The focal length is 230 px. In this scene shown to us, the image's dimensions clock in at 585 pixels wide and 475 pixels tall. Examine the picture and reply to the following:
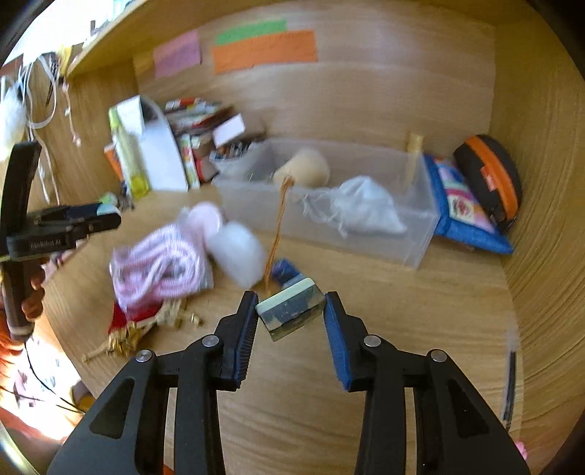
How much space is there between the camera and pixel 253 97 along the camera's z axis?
0.365 metres

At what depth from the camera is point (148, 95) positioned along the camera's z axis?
0.404m

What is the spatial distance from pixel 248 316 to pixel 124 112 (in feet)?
1.463

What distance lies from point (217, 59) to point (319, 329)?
48.7 cm

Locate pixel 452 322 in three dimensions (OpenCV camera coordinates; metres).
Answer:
(0.164, 0.078, 0.172)

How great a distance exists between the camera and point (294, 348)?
179 millimetres

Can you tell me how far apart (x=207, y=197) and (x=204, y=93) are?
24.1 cm

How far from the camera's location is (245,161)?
12.30 inches

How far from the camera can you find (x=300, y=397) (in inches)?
5.79

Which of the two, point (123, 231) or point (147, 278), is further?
point (123, 231)

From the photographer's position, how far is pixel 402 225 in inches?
7.77

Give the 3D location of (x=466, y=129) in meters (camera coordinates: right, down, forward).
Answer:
(0.304, -0.195, 0.259)

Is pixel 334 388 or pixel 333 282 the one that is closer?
pixel 334 388

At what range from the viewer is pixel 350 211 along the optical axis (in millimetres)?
214

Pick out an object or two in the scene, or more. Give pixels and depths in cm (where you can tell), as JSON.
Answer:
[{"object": "block", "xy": [290, 308], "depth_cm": 11.1}, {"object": "clear bin", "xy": [420, 234]}]

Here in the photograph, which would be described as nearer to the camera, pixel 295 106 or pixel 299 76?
pixel 299 76

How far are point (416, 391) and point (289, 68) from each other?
1.438 ft

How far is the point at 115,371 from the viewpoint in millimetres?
155
